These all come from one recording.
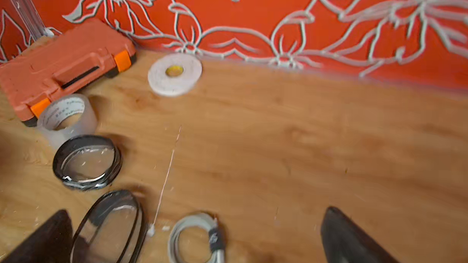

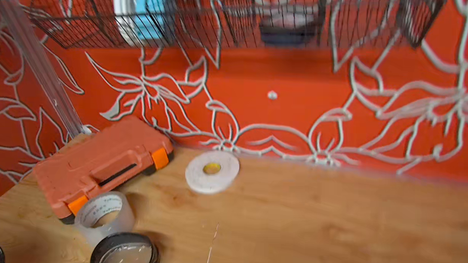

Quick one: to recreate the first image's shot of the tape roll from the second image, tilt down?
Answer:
yes
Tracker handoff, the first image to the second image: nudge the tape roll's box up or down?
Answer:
down
